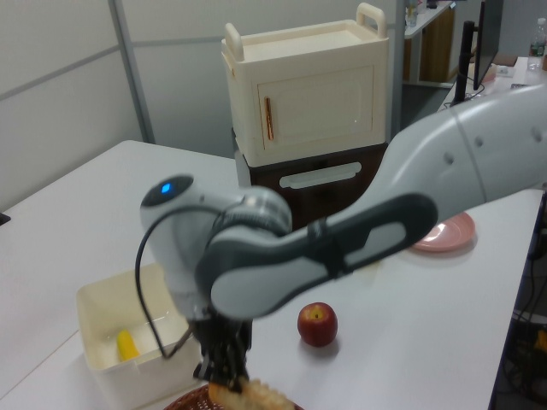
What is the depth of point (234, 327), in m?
0.705
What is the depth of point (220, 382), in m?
0.729
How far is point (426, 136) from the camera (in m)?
0.526
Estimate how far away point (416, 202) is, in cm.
49.9
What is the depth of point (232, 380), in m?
0.769
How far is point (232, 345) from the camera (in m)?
0.753
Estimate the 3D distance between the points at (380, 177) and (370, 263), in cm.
8.8
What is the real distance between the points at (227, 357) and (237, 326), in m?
0.056
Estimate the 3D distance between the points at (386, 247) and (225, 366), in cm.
34.9
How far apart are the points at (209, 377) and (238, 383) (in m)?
0.085
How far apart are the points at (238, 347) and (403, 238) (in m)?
0.349
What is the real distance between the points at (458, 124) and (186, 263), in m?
0.339
